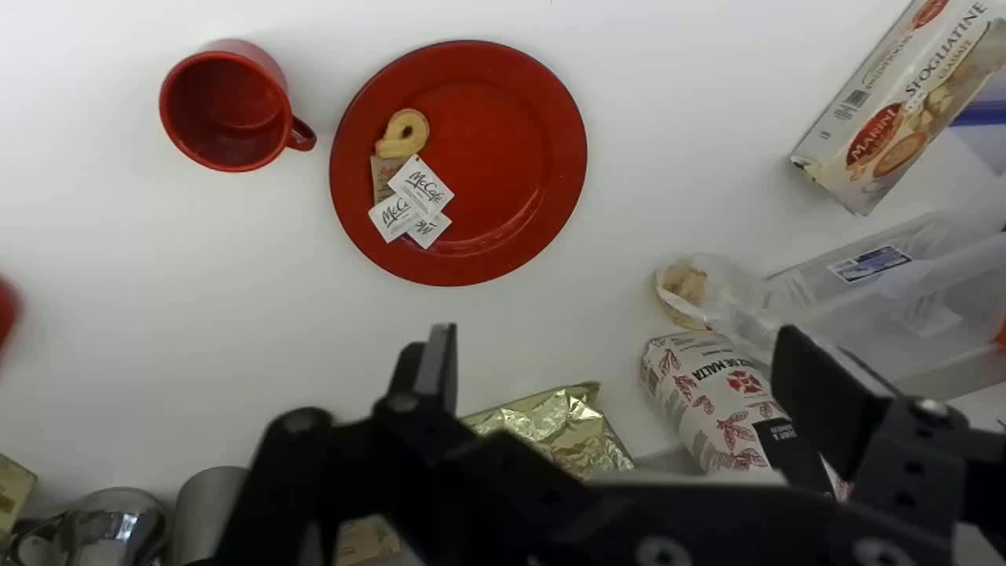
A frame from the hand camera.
[request] Tell which is farther away: the white-red packet or the gold foil bag.
[reply] gold foil bag
[request] how wide would u say the plate is
I need it in cm. Round it. Leave out the unit.
[reply] 25
[request] Tell me how far it is between the plate at (504, 149) and the biscuit box at (895, 119). I need it in cm. Round it. Leave out the unit.
[reply] 38
